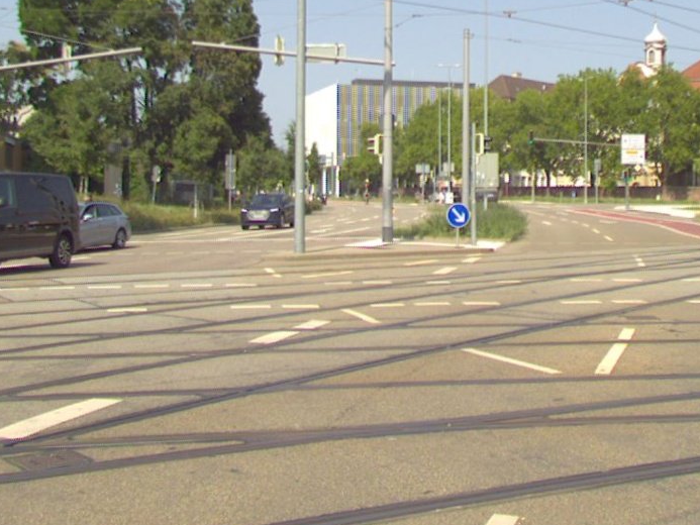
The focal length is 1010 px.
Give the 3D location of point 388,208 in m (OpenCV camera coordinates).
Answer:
(1.17, -1.58, 30.10)

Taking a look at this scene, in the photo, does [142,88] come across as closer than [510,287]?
No

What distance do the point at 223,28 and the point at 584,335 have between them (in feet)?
204

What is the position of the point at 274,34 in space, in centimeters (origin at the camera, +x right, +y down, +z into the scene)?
(-230, -676, 3043)

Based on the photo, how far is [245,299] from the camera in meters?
14.0

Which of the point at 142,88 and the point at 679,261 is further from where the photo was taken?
the point at 142,88

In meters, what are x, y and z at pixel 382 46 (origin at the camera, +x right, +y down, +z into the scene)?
(1.00, -6.29, 29.89)

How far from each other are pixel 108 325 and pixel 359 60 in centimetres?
2011

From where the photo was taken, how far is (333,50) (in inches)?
1196

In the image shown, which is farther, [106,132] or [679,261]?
[106,132]

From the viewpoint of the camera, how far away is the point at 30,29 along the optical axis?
72009mm

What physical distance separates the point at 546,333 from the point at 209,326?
365 cm

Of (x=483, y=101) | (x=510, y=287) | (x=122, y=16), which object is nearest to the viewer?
(x=510, y=287)

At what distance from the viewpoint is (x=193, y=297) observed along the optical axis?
14290 millimetres

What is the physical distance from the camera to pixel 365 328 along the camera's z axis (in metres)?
10.9

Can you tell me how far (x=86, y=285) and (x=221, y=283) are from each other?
2.13 m

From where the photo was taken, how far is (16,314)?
1215cm

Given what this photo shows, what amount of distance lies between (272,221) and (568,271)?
1082 inches

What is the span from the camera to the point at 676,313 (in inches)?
479

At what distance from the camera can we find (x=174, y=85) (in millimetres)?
71195

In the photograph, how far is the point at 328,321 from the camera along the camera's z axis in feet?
37.7

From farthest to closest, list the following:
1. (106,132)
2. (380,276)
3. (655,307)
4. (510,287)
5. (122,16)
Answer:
(122,16)
(106,132)
(380,276)
(510,287)
(655,307)

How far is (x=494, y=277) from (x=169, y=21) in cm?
6210
